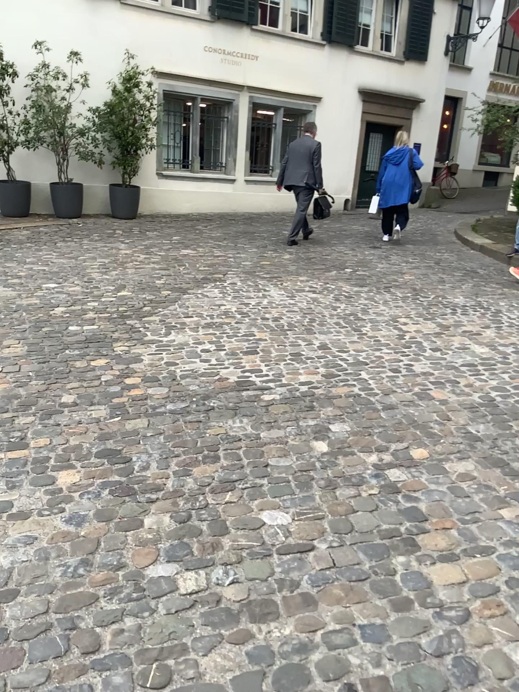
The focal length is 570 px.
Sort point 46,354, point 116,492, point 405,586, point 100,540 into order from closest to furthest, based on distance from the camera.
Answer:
point 405,586 < point 100,540 < point 116,492 < point 46,354

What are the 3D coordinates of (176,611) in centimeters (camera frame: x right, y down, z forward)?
(-25, 81, 170)

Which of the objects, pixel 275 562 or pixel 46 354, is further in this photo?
pixel 46 354

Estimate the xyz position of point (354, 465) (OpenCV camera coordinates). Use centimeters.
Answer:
(42, 56, 252)

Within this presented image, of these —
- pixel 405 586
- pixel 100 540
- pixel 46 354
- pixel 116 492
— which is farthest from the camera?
pixel 46 354

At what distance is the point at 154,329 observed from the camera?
4.25 metres

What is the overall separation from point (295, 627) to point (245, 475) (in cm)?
82

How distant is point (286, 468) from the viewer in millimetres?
2482

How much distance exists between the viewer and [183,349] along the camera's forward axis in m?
3.88

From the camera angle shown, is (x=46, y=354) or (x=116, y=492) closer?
(x=116, y=492)

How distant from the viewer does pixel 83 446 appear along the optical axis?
2596 mm

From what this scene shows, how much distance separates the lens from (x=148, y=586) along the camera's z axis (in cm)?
179

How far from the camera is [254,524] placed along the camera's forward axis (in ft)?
6.90

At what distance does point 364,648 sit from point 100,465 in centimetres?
134

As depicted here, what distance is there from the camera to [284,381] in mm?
3400

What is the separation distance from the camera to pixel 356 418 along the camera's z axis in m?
2.95

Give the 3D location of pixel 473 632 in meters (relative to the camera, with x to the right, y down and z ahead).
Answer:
(0.62, 0.85, 1.65)

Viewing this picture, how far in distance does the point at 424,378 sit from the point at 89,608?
2.42m

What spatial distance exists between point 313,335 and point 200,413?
154 centimetres

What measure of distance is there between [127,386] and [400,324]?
2335 millimetres

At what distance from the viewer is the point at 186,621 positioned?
1.66m

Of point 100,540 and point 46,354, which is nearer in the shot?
point 100,540

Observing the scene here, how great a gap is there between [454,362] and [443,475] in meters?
1.48
